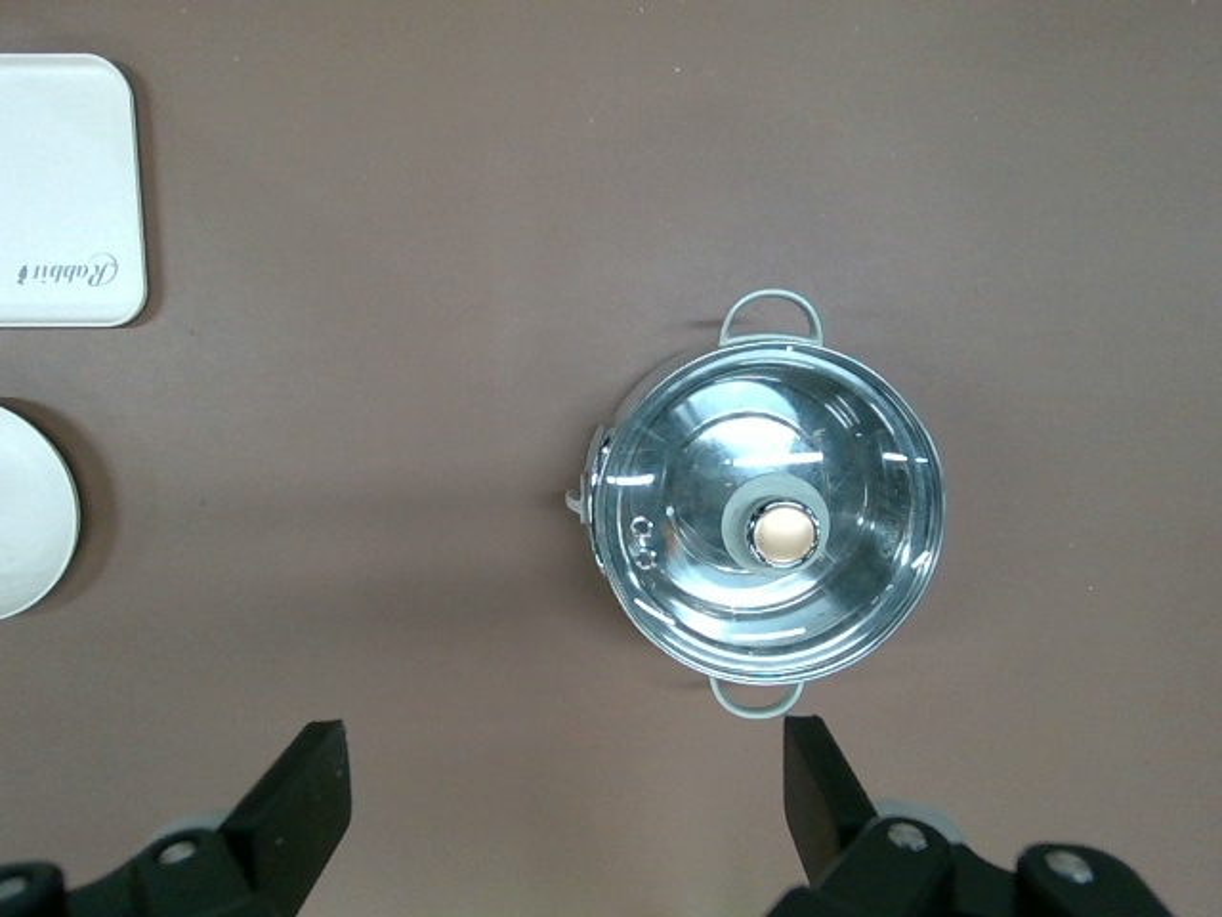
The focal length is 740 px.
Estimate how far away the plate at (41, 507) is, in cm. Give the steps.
Physical size ≈ 14.8 cm
Edge pixels: (40, 432), (40, 600)
Size in pixels = 600 - 432 = 168 px
Distance from the camera = focal length · physical size / size in pixels = 740 · 14.8 / 168 = 65.2 cm
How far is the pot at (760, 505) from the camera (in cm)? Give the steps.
Physical size ≈ 24.2 cm
Edge pixels: (641, 630), (889, 386)
Size in pixels = √((889 - 641)² + (630 - 386)²) = 348 px
Distance from the camera = focal length · physical size / size in pixels = 740 · 24.2 / 348 = 51.5 cm
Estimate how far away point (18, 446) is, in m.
0.64
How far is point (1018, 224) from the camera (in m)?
0.61
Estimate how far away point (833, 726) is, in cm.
66.3
